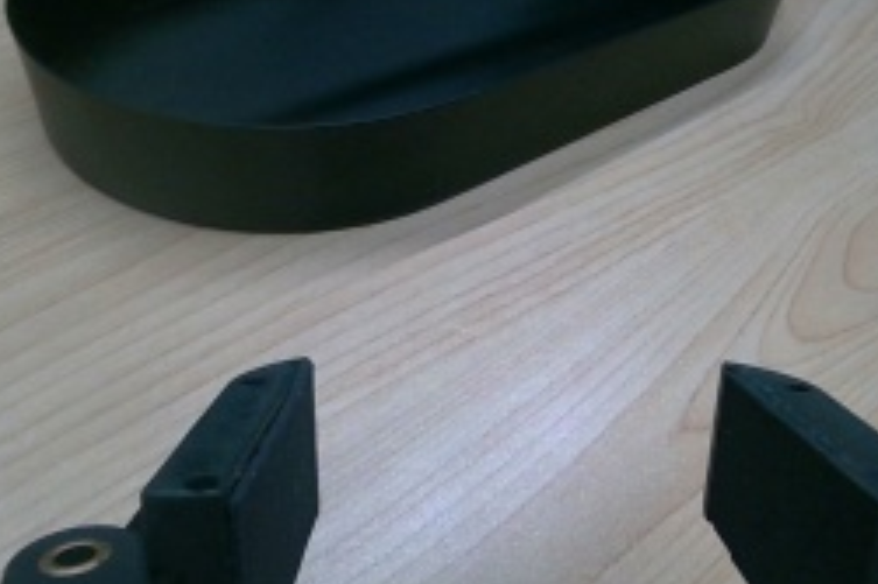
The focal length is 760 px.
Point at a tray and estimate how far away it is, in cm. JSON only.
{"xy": [278, 166], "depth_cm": 18.2}
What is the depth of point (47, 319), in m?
0.171
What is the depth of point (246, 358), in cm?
16.9
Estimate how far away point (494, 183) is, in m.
0.219
